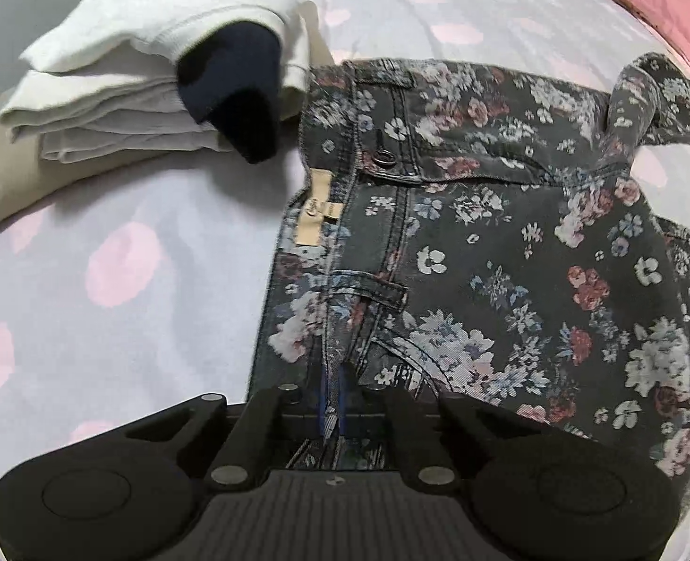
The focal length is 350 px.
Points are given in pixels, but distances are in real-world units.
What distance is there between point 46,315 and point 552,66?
48.3 centimetres

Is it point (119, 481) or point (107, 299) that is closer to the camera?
point (119, 481)

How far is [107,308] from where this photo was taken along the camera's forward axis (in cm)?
17.3

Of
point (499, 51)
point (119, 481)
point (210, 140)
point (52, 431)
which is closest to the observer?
point (119, 481)

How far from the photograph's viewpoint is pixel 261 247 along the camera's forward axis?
0.18 m

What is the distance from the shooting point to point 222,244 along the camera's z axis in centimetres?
18.5

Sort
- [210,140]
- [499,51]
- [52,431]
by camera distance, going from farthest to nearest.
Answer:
[499,51] > [210,140] > [52,431]

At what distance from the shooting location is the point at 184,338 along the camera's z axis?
0.17 metres

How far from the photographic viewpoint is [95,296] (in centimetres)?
17.7

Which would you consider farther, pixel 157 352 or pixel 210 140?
pixel 210 140

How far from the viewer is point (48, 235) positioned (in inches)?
7.86

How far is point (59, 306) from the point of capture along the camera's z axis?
175 millimetres

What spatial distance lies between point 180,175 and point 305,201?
9.3 centimetres

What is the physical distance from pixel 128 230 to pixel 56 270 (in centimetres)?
6.7

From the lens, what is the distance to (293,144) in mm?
214

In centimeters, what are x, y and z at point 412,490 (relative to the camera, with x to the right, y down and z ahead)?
(1.3, 3.9, 5.7)

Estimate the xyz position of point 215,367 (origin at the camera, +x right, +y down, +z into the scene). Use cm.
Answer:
(-6.2, 4.2, 16.0)

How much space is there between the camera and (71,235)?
0.20m

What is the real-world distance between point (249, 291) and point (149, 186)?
4.46 inches

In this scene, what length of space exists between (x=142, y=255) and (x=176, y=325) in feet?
0.17

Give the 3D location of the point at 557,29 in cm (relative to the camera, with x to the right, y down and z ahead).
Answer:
(29.1, -34.4, 32.3)

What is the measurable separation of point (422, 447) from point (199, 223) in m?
0.17

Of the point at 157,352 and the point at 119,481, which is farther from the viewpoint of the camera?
the point at 157,352
